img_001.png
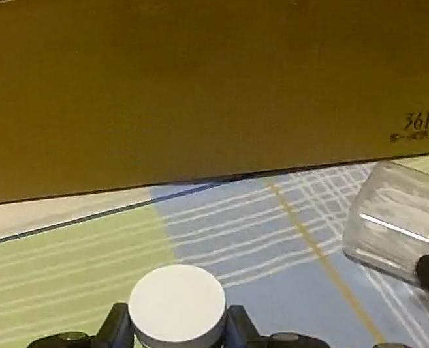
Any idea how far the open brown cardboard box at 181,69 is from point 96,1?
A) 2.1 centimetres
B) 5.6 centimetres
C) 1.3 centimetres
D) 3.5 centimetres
B)
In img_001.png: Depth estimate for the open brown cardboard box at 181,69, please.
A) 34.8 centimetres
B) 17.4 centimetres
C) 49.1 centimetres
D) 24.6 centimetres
D)
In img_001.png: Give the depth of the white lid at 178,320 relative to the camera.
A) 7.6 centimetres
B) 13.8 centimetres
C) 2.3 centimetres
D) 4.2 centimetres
B)
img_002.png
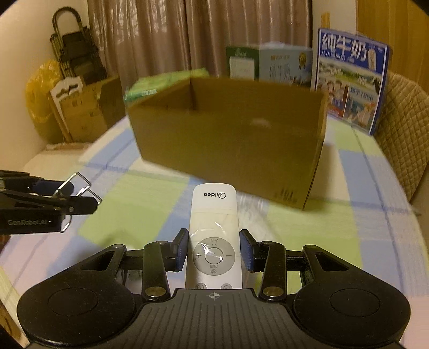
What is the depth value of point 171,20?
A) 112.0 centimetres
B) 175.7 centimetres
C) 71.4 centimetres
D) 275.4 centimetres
A)
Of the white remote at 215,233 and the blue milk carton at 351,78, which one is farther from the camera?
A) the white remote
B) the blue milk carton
B)
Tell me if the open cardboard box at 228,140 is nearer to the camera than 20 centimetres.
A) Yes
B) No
B)
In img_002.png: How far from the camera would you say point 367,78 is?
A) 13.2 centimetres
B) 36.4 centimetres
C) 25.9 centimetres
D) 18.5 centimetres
B)
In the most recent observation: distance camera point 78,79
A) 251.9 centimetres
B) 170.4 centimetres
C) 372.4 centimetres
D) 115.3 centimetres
D)
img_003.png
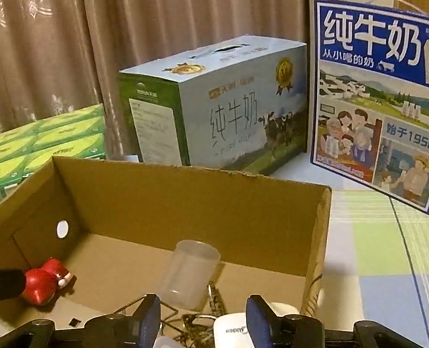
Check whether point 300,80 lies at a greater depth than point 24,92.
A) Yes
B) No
B)
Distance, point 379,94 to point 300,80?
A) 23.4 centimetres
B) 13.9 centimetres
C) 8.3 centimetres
B)
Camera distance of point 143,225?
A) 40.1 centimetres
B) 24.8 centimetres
A)
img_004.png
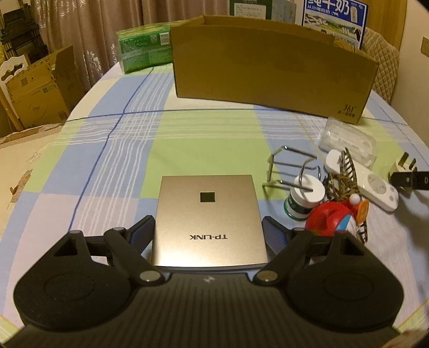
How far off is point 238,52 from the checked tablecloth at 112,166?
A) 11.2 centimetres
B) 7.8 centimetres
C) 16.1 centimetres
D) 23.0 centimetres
D)
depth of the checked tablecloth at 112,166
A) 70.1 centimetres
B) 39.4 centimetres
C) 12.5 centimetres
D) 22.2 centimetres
D)
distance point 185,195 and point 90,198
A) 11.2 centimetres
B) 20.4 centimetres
A)
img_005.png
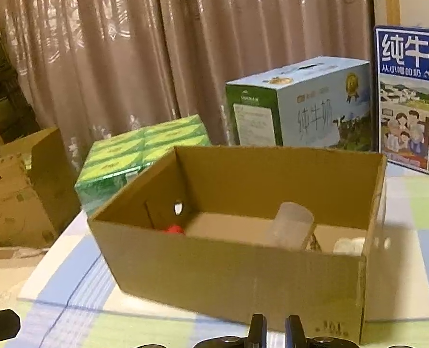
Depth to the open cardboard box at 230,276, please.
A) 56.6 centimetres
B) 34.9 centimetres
B)
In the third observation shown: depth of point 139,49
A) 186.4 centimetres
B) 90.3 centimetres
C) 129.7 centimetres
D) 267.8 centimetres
C)
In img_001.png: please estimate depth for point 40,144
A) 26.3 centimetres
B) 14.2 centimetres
A)
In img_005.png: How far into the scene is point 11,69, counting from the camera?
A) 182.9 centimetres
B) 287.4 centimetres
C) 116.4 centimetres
A)
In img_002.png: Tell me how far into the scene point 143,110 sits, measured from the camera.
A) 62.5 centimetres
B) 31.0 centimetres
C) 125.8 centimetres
B)
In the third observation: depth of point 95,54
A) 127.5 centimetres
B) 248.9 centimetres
A)
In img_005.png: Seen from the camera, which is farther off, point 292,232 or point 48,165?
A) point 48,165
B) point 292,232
A)
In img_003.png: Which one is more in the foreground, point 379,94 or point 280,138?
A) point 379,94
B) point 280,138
A)
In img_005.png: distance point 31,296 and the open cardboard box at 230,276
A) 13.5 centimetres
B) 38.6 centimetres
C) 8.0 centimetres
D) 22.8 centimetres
B)
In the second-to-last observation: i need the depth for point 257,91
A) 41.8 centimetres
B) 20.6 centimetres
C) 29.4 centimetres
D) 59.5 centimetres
C)
